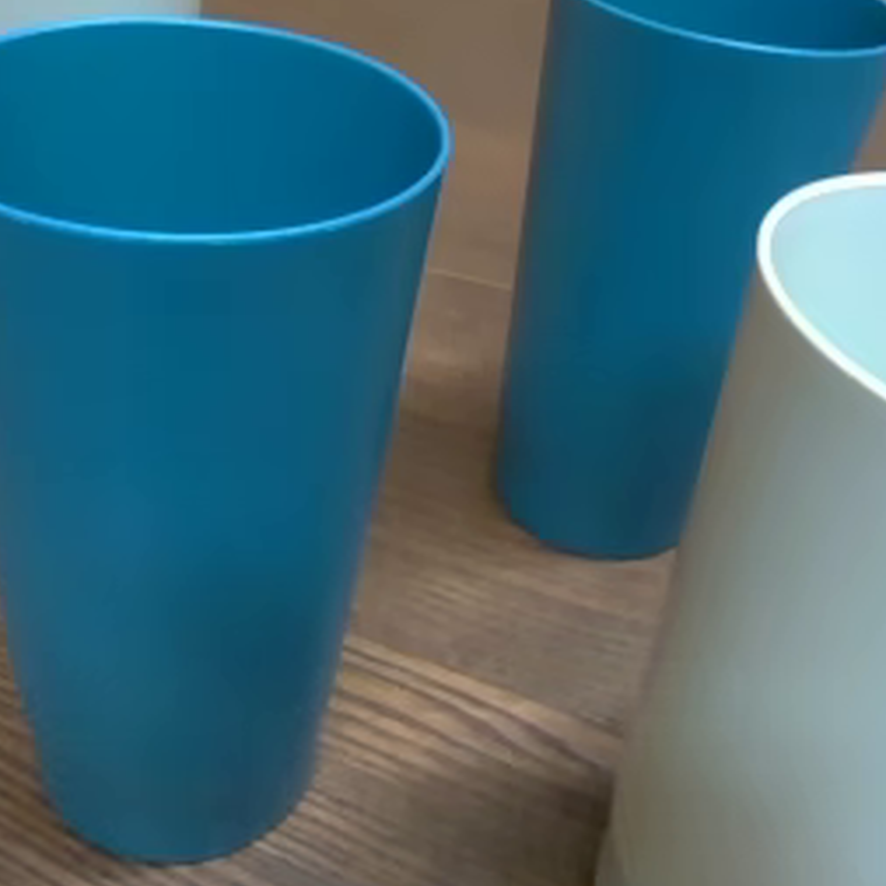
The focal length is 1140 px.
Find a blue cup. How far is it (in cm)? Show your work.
Position in the image: (176, 169)
Edges: (147, 18), (311, 767)
Span in the image = √((311 − 147)² + (767 − 18)²) = 767 px
Physical span ≈ 16.6 cm
Depth = focal length × physical span / span in the image = 1140 × 16.6 / 767 = 24.7 cm
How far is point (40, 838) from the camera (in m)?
0.258
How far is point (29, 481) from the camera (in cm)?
18.6
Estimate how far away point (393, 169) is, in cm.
20.9
